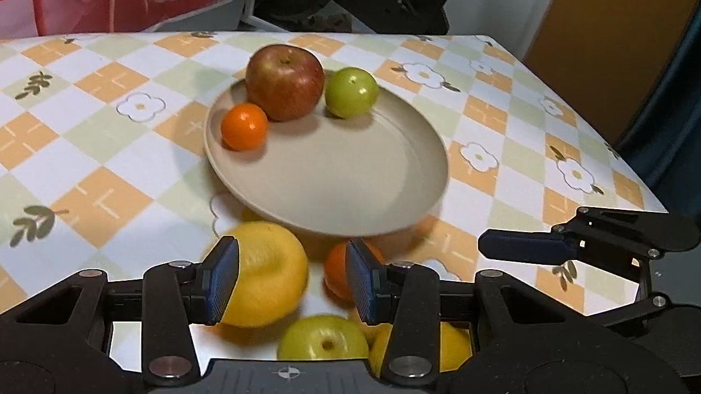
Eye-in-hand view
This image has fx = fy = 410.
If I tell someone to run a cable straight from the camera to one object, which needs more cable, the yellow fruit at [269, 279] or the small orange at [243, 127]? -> The small orange.
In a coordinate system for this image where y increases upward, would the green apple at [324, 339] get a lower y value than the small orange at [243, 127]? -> Yes.
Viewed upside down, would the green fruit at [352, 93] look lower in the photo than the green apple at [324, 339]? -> Yes.
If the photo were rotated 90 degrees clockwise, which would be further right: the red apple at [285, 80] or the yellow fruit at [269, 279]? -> The red apple.
